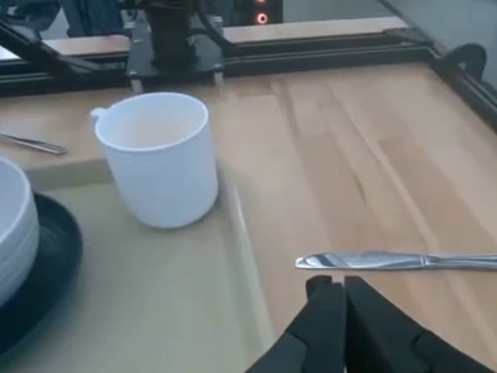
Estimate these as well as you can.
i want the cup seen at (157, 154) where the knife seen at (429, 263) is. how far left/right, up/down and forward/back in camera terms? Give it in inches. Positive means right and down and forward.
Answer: (8.3, 3.2, 1.8)
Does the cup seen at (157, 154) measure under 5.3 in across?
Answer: yes
